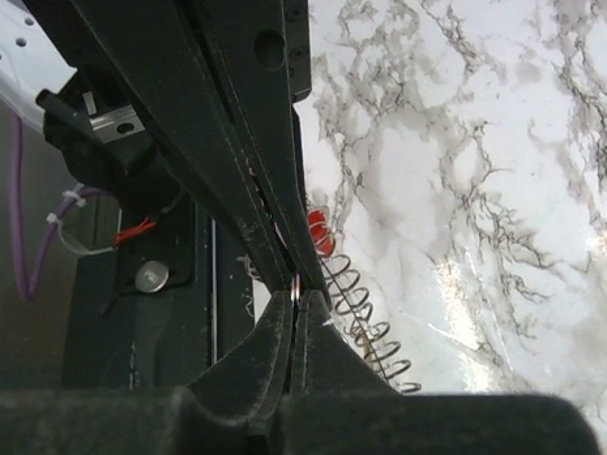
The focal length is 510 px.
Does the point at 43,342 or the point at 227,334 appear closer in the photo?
the point at 227,334

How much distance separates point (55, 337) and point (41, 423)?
456 millimetres

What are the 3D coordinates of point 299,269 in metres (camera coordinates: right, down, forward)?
(-0.001, 0.012, 0.151)

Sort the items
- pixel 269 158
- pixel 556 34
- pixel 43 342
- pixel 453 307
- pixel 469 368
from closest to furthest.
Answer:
pixel 269 158
pixel 469 368
pixel 453 307
pixel 43 342
pixel 556 34

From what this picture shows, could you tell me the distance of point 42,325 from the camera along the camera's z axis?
0.446 meters

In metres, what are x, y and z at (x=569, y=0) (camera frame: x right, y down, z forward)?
(0.266, -0.227, 0.502)

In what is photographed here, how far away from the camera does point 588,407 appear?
319 millimetres

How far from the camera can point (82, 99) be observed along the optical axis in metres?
0.363

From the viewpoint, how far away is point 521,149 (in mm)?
428

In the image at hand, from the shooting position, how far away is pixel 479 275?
38.0 cm

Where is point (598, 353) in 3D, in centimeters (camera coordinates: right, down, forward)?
(19.8, 8.5, 33.3)

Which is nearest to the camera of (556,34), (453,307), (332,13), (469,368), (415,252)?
(469,368)

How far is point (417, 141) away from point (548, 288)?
17.1 cm

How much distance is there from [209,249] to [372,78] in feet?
0.761

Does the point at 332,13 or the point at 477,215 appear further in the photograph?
the point at 332,13

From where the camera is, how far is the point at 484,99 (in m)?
0.464

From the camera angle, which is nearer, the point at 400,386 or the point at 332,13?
the point at 400,386

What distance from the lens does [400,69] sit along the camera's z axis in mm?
506

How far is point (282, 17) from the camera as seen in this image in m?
0.126

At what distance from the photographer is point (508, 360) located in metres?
0.345

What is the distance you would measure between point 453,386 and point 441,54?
0.325 metres

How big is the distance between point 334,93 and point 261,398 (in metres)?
0.465

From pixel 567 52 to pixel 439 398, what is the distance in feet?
1.726
